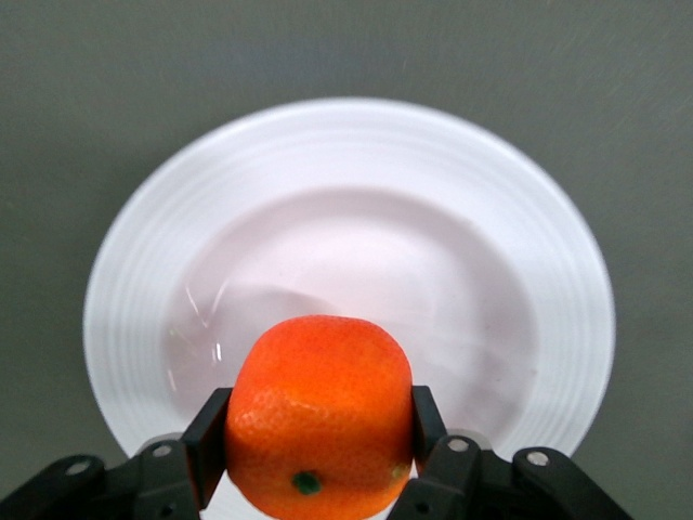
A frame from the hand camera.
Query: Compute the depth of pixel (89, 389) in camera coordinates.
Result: 221 mm.
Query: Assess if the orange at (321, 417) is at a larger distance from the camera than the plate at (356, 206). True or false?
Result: False.
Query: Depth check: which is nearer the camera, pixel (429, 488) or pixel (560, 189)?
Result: Pixel (429, 488).
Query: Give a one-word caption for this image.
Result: Citrus
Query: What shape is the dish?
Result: The dish is round.
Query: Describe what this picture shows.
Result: A black two-fingered gripper holds an orange citrus fruit above a round white plate on a plain grey surface.
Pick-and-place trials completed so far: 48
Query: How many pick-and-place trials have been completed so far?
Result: So far, 48 trials have been completed.
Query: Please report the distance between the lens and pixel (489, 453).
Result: 115 mm.
